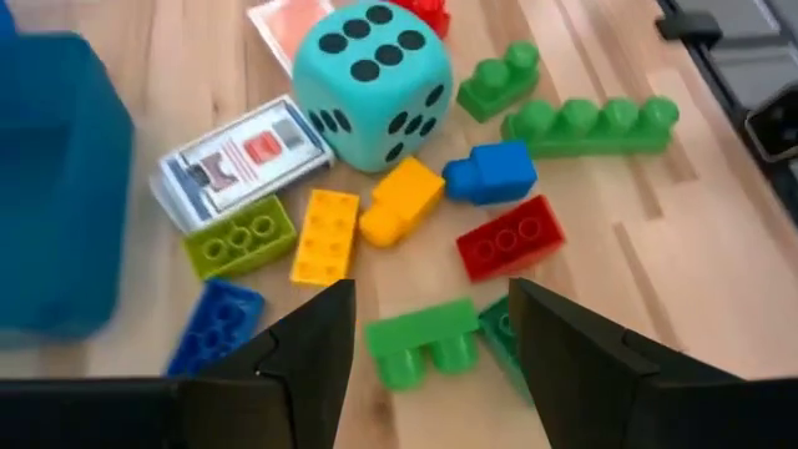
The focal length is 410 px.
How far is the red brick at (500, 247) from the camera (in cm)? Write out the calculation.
Physical size ≈ 6.5 cm
Opposite edges: (465, 267), (555, 217)
Apparent size = √((555 − 465)² + (267 − 217)²) = 103 px
Distance from the camera = focal length × physical size ÷ apparent size = 410 × 6.5 ÷ 103 = 25.9 cm
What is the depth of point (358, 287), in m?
0.27
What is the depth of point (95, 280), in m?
0.23
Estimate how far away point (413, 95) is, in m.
0.24
